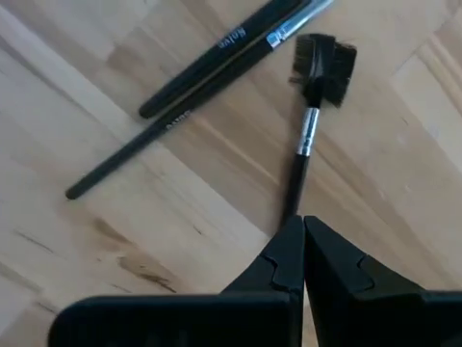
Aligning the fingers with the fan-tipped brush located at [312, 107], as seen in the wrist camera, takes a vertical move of 1.4 in up.
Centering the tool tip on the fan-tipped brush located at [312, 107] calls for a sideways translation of 0.2 in to the right.
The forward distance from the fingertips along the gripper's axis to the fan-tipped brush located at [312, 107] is 1.6 in.
